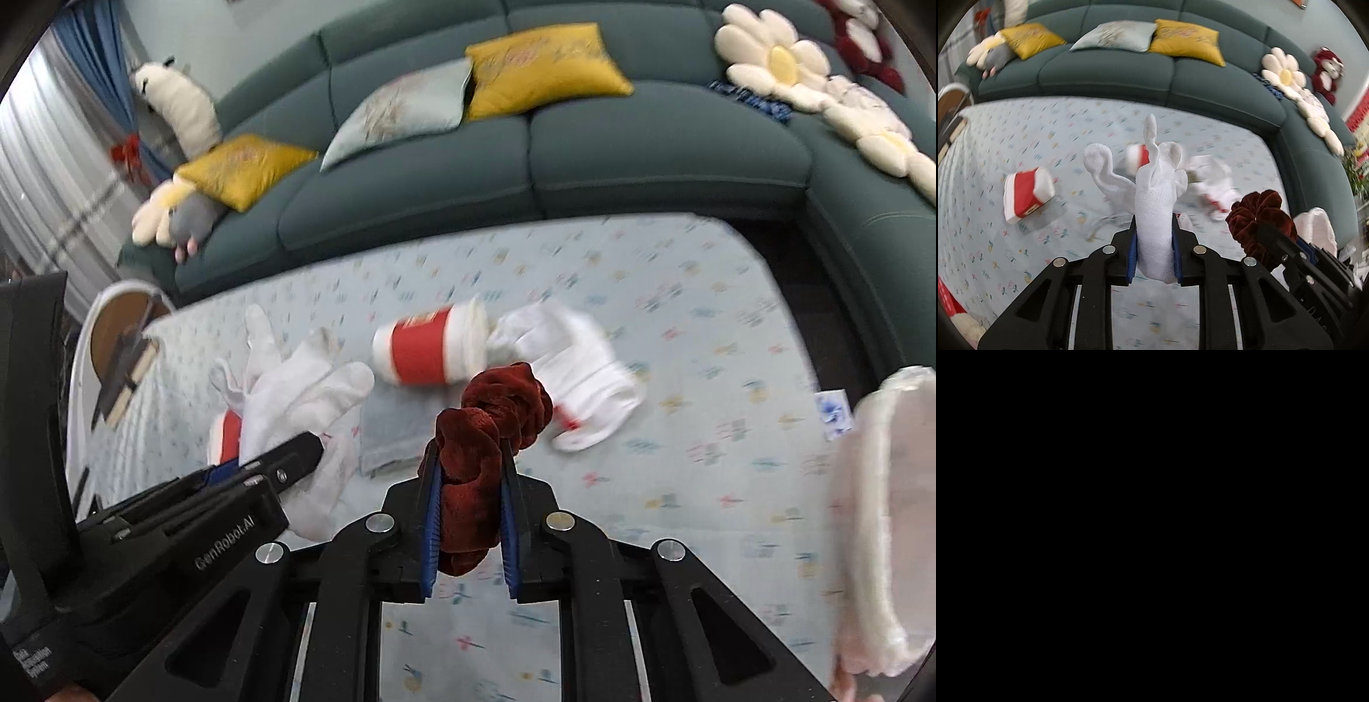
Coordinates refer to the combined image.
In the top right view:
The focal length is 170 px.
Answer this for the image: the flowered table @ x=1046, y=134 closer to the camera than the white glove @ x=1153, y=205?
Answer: no
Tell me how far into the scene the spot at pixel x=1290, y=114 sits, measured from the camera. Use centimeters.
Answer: I'd estimate 69.3 centimeters.
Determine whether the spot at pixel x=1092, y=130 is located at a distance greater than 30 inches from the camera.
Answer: no
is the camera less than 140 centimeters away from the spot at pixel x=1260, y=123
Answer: yes
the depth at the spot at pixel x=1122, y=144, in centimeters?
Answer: Estimated at 30.4 centimeters.
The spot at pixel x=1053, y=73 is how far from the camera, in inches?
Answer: 23.5 inches from the camera.
